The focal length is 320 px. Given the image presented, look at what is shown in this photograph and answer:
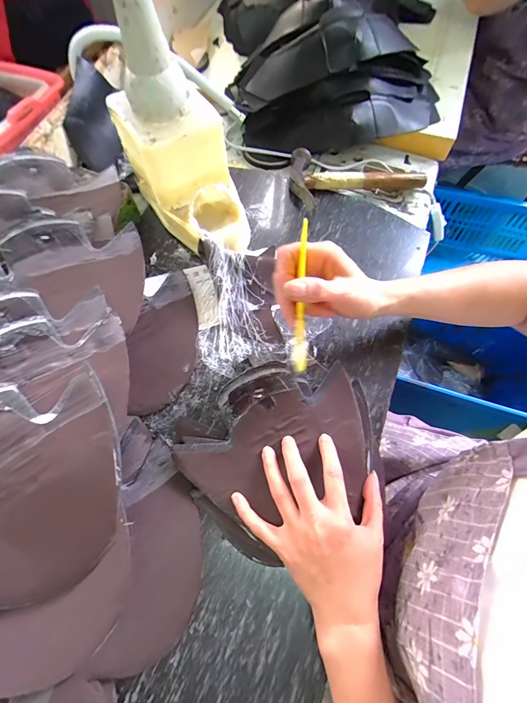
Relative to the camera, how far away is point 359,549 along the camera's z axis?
26.7cm

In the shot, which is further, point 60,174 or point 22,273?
point 60,174

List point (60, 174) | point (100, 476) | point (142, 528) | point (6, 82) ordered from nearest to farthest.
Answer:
point (100, 476), point (142, 528), point (60, 174), point (6, 82)

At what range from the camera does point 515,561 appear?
210mm

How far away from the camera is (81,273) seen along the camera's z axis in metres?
0.366

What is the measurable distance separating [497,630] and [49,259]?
50.0 centimetres

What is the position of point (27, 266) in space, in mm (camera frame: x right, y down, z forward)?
(-262, -94, 354)

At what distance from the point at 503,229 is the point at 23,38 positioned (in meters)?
1.518

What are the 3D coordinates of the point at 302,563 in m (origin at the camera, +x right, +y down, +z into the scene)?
(0.033, 0.180, 0.271)

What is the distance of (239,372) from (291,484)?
12.2cm

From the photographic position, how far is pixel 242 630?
0.285 metres

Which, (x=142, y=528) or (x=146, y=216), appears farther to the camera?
(x=146, y=216)

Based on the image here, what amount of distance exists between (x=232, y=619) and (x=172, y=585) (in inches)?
2.45

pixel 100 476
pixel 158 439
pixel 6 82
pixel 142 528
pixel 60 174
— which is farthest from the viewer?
pixel 6 82

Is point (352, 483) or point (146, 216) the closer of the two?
point (352, 483)

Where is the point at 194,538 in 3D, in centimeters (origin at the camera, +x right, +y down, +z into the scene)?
(-6.8, 18.3, 31.1)

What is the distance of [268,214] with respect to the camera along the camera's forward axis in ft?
1.510

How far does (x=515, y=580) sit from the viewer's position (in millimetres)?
204

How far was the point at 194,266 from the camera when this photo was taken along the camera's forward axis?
43.0 centimetres

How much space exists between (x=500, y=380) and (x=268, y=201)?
750 mm

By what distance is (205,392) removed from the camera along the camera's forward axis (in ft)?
1.198

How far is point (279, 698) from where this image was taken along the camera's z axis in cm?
26.7

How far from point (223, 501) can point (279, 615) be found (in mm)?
109
